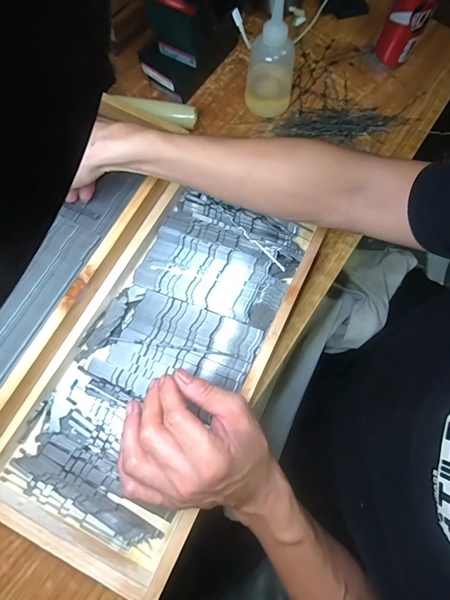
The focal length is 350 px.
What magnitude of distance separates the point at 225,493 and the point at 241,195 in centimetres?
25.3

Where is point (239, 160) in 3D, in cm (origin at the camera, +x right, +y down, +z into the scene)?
(1.4, -12.6, 30.1)

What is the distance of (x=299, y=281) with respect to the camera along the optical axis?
0.389 m

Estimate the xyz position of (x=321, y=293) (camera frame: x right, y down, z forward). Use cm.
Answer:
(11.8, -0.9, 41.5)

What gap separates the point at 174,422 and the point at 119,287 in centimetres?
18.4

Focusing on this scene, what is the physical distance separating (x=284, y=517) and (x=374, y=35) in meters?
0.687

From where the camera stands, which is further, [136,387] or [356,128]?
[356,128]

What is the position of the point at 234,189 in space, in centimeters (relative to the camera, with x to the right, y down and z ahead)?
(0.9, -10.6, 32.0)

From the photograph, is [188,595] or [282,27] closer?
[282,27]

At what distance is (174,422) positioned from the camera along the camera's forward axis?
0.291 meters

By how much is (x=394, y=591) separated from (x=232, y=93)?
574mm

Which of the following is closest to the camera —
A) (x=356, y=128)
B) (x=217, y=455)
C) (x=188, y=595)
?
(x=217, y=455)

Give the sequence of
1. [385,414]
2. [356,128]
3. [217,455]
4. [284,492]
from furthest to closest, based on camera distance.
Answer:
1. [356,128]
2. [385,414]
3. [284,492]
4. [217,455]

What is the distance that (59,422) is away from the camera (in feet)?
1.253

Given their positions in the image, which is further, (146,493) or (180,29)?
(180,29)

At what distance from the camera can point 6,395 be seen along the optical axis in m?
0.346

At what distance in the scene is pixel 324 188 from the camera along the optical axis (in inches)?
11.65

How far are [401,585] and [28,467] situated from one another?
339 millimetres

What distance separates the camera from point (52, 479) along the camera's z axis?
0.377 m

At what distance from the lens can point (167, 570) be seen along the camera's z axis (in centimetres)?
33.8

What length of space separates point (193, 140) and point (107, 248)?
0.479 feet

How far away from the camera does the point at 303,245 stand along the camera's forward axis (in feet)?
1.416

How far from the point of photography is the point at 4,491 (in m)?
0.370
